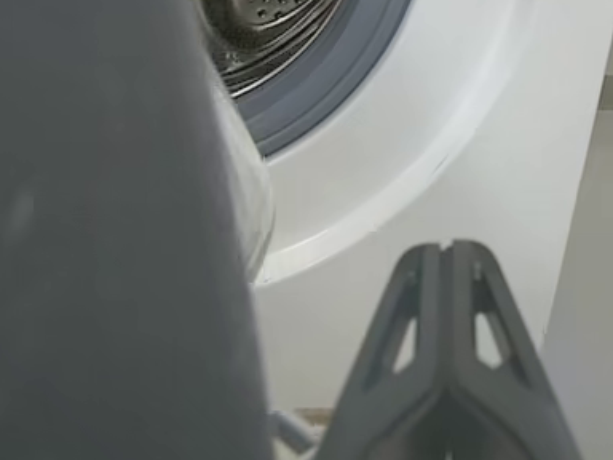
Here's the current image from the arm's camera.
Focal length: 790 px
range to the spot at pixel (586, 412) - 73.6 cm
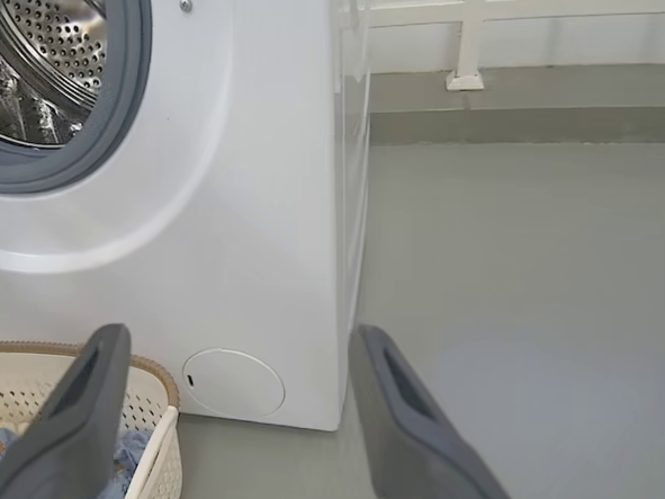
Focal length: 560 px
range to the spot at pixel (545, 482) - 55.9 cm
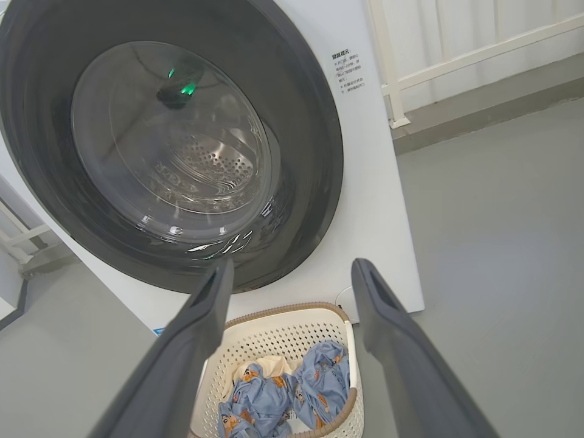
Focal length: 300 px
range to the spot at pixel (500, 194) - 78.4 cm
